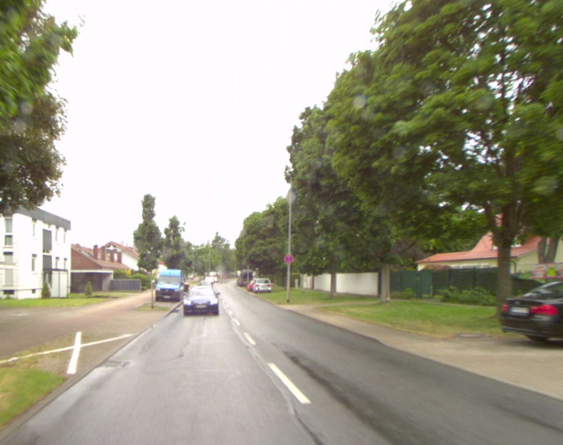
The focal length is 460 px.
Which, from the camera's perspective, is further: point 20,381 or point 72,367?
point 72,367

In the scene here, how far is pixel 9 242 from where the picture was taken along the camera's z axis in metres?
30.1

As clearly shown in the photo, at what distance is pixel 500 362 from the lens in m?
10.2

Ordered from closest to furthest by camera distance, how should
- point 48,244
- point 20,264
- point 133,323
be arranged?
point 133,323, point 20,264, point 48,244

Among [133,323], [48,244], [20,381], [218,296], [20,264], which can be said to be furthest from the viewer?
[48,244]

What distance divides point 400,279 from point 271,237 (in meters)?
27.3

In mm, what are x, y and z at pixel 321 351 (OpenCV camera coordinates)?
(901, 3294, 11898)

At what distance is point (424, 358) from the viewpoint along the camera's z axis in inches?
420

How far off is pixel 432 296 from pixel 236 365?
76.6 ft

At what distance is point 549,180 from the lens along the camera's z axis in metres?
11.8

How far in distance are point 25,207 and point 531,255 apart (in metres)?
43.6

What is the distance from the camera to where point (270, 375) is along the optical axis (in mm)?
8437

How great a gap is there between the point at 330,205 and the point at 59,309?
15451 mm

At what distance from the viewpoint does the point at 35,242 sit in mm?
32761

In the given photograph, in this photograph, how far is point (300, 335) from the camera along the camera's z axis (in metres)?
15.7

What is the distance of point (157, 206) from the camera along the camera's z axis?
90.3 ft

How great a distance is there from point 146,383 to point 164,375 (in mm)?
827

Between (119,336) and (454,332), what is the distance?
10.5m

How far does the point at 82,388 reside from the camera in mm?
6858

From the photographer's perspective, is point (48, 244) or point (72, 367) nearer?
point (72, 367)

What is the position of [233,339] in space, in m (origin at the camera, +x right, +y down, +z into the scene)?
(-1.61, 3.66, 14.22)

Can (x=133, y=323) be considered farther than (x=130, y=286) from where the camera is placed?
No

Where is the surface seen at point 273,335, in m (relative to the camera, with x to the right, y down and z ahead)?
(-0.38, 3.81, 15.59)
